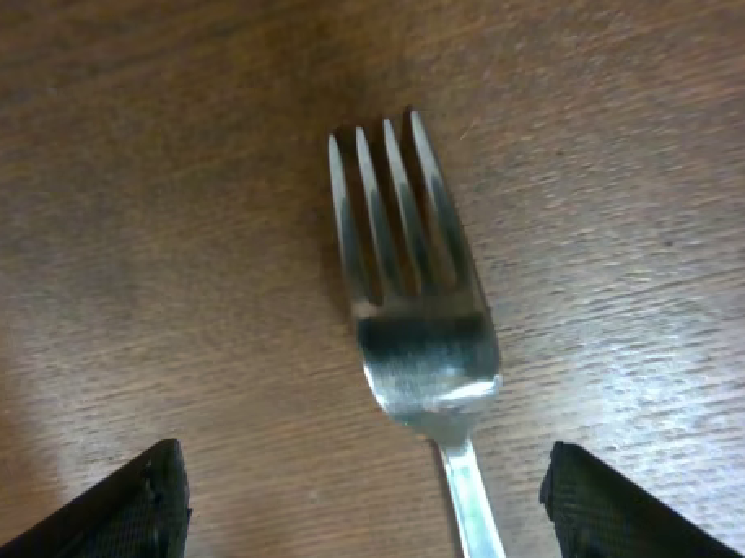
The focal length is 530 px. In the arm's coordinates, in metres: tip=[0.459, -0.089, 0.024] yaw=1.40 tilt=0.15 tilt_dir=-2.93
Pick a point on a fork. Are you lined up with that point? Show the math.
Fork: pixel (425, 332)
Going straight down, the gripper lands at: (371, 386)
Offset right in the picture ≈ 0.011 m
Offset up in the picture ≈ 0.020 m
Picture right, in the arm's axes = (cos(yaw), sin(yaw)) = (cos(1.40), sin(1.40)) = (0.170, 0.985)
Picture up, in the arm's axes = (-sin(yaw), cos(yaw)) = (-0.985, 0.170)
Move = offset right × picture right + offset up × picture up = 0.011 × (0.170, 0.985) + 0.020 × (-0.985, 0.170) = (-0.018, 0.014) m
New position = tip + move = (0.459, -0.089) + (-0.018, 0.014) = (0.441, -0.075) m
Length of the move = √((-0.018)² + 0.014²) = 0.023 m
Lined up (within 0.02 m)? 0.023 ≥ 0.02, so no
